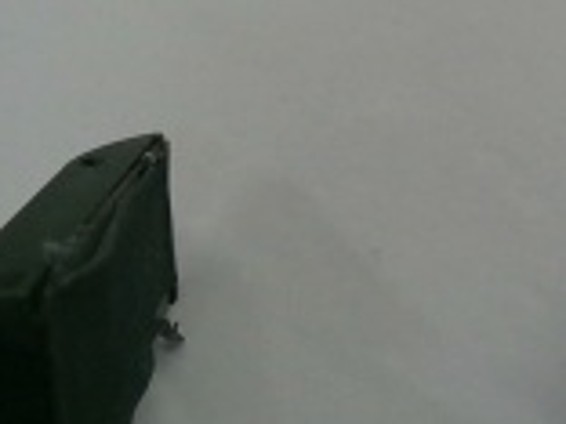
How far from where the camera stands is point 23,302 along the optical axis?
0.067 m

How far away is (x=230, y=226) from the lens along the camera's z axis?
0.112 meters

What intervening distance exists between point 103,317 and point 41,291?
1.0 cm

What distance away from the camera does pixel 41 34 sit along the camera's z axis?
0.130 meters

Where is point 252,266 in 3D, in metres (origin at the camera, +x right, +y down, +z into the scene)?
(-0.004, 0.007, 0.110)

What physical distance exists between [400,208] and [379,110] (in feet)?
0.054

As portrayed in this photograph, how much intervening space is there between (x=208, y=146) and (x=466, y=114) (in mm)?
39

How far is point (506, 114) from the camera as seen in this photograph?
0.116m

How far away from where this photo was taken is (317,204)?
11.3cm

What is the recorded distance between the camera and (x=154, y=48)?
127 mm

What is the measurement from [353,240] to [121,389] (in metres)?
0.040

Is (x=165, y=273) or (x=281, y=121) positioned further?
(x=281, y=121)

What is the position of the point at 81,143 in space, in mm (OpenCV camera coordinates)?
(-30, -10, 121)

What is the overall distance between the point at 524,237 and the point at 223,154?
0.148 ft

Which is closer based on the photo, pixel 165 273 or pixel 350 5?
pixel 165 273

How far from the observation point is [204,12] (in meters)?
0.129

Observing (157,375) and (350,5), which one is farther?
(350,5)

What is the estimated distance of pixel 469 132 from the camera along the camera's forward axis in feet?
0.378

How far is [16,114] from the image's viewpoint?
12.4 centimetres

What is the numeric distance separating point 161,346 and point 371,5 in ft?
0.205

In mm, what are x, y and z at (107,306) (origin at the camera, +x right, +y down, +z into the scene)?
(-16, 9, 77)
